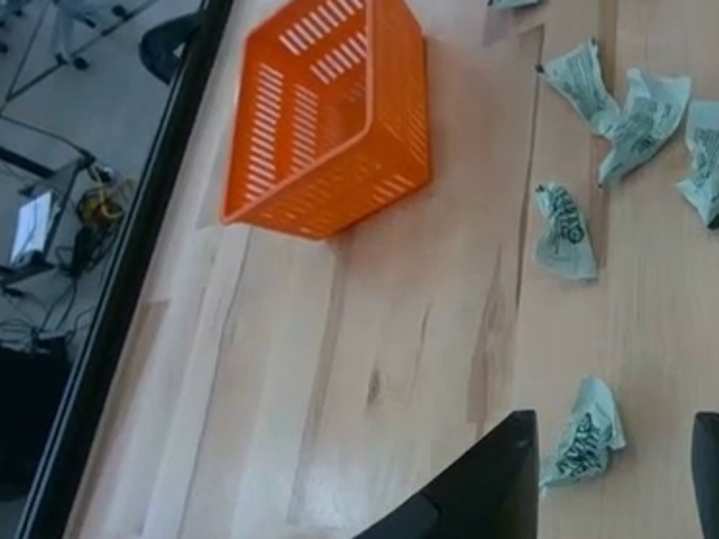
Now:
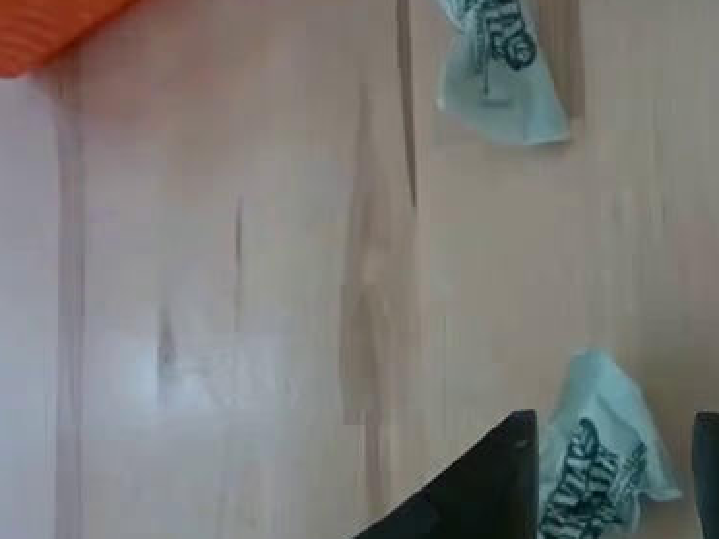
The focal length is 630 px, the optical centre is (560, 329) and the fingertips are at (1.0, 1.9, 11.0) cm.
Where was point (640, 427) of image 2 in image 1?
[611, 415]
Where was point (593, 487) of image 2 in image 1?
[587, 448]
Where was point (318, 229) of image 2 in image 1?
[465, 322]
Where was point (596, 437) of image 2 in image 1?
[591, 421]
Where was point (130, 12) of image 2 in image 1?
[385, 210]
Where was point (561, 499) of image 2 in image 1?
[570, 454]
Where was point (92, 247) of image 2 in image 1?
[341, 332]
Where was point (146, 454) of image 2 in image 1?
[354, 441]
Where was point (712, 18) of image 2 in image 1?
[668, 223]
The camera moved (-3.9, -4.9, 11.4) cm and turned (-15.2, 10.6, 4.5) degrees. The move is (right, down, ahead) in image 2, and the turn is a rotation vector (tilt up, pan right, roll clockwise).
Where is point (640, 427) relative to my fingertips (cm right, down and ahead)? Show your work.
Same point in image 1: (611, 415)
Lens distortion: small
Without the rotation = (611, 415) rotated by (15.2, -10.6, -4.5) degrees = (494, 247)
Disparity in y = 247 - 427 = -180 px
Pixels from centre = 247 - 329 = -82 px
Depth = (focal length * move down - pixels from centre * move ahead) / disparity = (630 * (-4.9) - (-82) * 11.4) / (-180) = (-3087 - (-934.8)) / (-180) = -2152.2 / (-180) = 12.0 cm
Right of the camera = (x - centre x) * depth / focal length = (640 - 560) * 12.0 / 630 = 1.5 cm
Down from the camera = (y - centre y) * depth / focal length = (427 - 329) * 12.0 / 630 = 1.9 cm
Offset = (right, down, depth) - fingertips = (1.5, 1.9, 12.0) - (1.0, 1.9, 11.0) = (0.5, 0.0, 1.0) cm
Between the fingers? maybe
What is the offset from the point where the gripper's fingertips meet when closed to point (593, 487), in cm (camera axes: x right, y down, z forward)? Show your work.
Same point in image 1: (587, 448)
Lens distortion: small
Without the rotation = (587, 448) rotated by (15.2, -10.6, -4.5) degrees = (472, 282)
Disparity in y = 282 - 487 = -205 px
Pixels from centre = 282 - 329 = -47 px
Depth = (focal length * move down - pixels from centre * move ahead) / disparity = (630 * (-4.9) - (-47) * 11.4) / (-205) = (-3087 - (-535.8)) / (-205) = -2551.2 / (-205) = 12.4 cm
Right of the camera = (x - centre x) * depth / focal length = (593 - 560) * 12.4 / 630 = 0.6 cm
Down from the camera = (y - centre y) * depth / focal length = (487 - 329) * 12.4 / 630 = 3.1 cm
Offset = (right, down, depth) - fingertips = (0.6, 3.1, 12.4) - (1.0, 1.9, 11.0) = (-0.4, 1.2, 1.4) cm
Between the fingers? maybe
